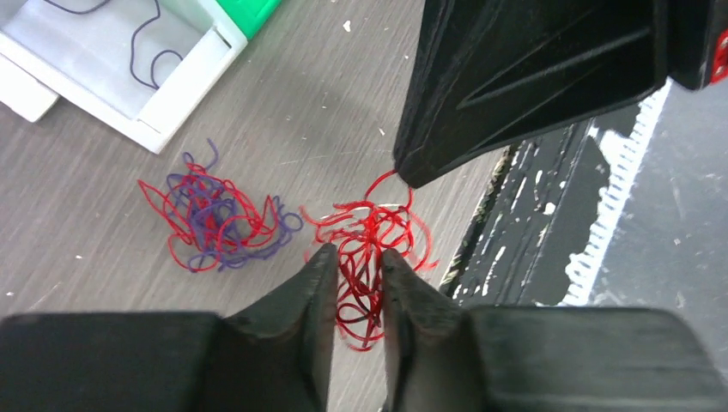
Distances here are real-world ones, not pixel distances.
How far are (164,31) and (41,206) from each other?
6.98 inches

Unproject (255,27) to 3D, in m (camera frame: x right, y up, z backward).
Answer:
(-0.090, 0.151, -0.308)

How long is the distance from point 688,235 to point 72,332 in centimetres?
50.7

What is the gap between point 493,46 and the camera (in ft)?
0.322

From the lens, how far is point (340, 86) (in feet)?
1.130

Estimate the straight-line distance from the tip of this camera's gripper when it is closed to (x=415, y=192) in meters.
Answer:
0.207

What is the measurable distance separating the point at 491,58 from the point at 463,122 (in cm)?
2.1

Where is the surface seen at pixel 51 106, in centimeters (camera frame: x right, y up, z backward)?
(-24.5, 8.0, -28.8)

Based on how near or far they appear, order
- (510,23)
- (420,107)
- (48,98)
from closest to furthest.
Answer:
1. (510,23)
2. (420,107)
3. (48,98)

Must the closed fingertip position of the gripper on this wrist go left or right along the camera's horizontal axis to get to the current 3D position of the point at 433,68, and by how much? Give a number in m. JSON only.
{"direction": "right", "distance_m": 0.022}

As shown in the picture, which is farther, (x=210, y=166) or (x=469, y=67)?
(x=210, y=166)

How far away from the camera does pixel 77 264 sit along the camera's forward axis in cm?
30.0

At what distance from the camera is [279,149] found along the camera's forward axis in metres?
0.331

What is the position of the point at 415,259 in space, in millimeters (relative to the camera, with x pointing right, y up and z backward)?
(47, -47, -339)

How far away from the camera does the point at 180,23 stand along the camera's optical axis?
12.52 inches

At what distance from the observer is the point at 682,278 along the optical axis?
14.89 inches

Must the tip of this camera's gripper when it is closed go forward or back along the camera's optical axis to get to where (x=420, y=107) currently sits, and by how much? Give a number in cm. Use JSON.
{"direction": "back", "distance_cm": 3.5}

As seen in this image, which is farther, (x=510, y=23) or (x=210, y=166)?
(x=210, y=166)

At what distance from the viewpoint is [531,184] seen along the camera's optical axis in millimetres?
365

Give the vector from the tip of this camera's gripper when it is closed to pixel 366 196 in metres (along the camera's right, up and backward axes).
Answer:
(0.005, 0.028, -0.191)

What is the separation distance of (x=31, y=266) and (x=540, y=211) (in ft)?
1.471

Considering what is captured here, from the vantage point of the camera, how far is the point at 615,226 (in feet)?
1.222

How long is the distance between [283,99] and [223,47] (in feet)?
0.211

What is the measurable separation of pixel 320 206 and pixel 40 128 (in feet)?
0.786

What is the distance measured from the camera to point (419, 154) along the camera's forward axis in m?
0.123

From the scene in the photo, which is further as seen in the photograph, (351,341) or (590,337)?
(351,341)

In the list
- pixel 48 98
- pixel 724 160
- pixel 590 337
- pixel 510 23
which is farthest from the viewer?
pixel 724 160
